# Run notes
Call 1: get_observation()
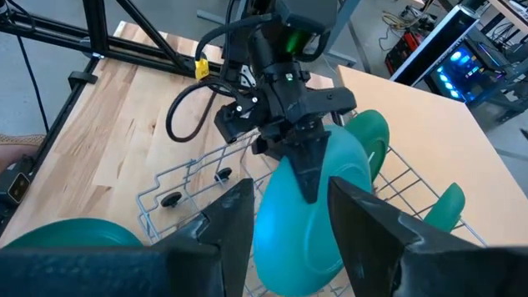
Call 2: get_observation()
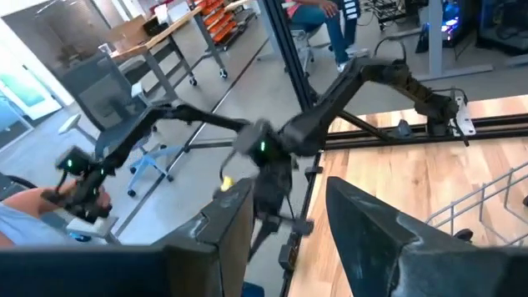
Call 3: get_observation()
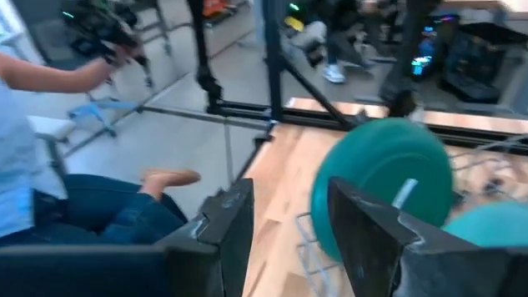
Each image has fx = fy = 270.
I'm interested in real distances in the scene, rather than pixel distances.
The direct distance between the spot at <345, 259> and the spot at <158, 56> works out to 441.1cm.
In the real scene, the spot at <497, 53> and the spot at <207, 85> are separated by 245.0cm, point to point.
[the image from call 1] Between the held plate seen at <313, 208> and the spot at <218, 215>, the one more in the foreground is the spot at <218, 215>.
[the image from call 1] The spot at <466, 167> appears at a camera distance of 102.7cm.
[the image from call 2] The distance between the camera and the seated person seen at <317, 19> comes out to 281.6cm.
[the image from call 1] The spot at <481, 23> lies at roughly 315.3cm from the camera.
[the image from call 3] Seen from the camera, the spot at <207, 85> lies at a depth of 93.4cm.
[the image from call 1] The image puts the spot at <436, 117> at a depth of 118.1cm.
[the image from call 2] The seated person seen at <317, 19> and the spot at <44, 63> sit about 389.7cm from each other.
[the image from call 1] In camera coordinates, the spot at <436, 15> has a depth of 376.4cm.
